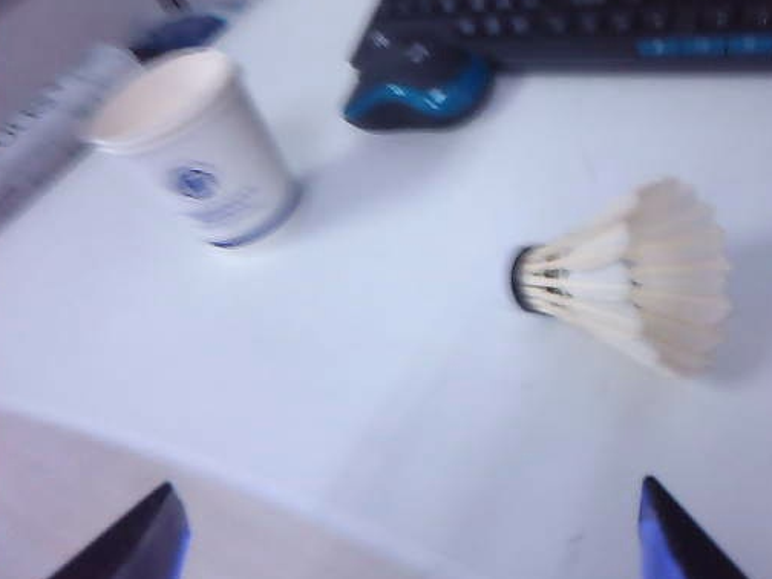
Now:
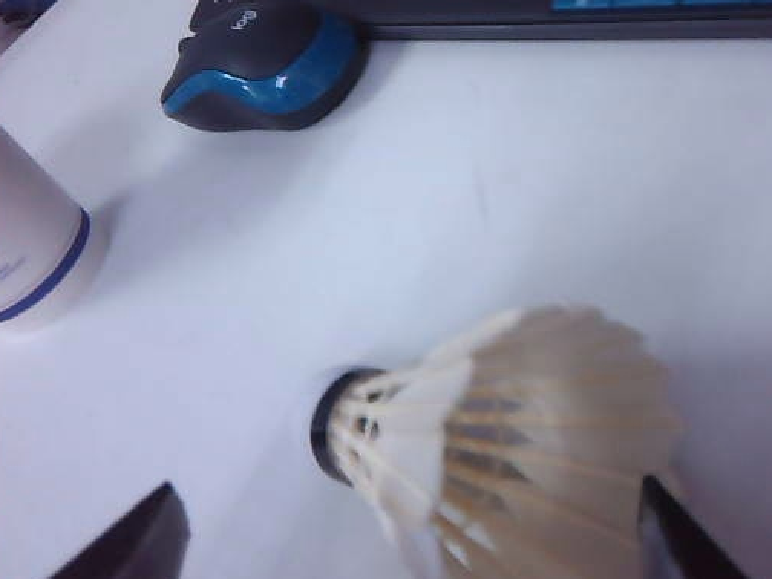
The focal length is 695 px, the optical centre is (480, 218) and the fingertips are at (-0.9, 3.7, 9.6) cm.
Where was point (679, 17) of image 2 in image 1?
[725, 62]
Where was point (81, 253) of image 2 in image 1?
[297, 206]
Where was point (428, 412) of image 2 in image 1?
[604, 255]
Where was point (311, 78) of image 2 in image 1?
[464, 95]
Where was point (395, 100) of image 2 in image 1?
[519, 113]
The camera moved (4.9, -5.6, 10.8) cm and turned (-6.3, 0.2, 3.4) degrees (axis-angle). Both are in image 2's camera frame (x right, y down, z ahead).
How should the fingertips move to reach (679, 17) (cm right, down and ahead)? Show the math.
Same point in image 1: (725, 62)
Lens distortion: small
Corrected for the turn = (725, 62) rotated by (6.3, -0.2, -3.4) degrees = (718, -35)
Disparity in y = -35 - 17 = -52 px
Pixels from centre = -35 - 218 = -253 px
Depth = (focal length · move down - pixels from centre · move ahead) / disparity = (695 · (-5.6) - (-253) · 10.8) / (-52) = (-3892 - (-2732.4)) / (-52) = -1159.6 / (-52) = 22.3 cm
Right of the camera = (x - centre x) · depth / focal length = (679 - 480) · 22.3 / 695 = 6.4 cm
Down from the camera = (y - centre y) · depth / focal length = (17 - 218) · 22.3 / 695 = -6.4 cm
Offset = (right, down, depth) - fingertips = (6.4, -6.4, 22.3) - (-0.9, 3.7, 9.6) = (7.3, -10.1, 12.7) cm
Between the fingers? no
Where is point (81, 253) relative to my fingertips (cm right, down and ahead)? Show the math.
Same point in image 1: (297, 206)
Lens distortion: small
Corrected for the turn = (297, 206) rotated by (6.3, -0.2, -3.4) degrees = (290, 140)
Disparity in x = 290 - 81 = 209 px
Pixels from centre = 290 - 480 = -190 px
Depth = (focal length · move right - pixels from centre · move ahead) / disparity = (695 · 4.9 - (-190) · 10.8) / 209 = (3405.5 - (-2052)) / 209 = 5457.5 / 209 = 26.1 cm
Right of the camera = (x - centre x) · depth / focal length = (81 - 480) · 26.1 / 695 = -15.0 cm
Down from the camera = (y - centre y) · depth / focal length = (253 - 218) · 26.1 / 695 = 1.3 cm
Offset = (right, down, depth) - fingertips = (-15.0, 1.3, 26.1) - (-0.9, 3.7, 9.6) = (-14.1, -2.4, 16.5) cm
Between the fingers? no
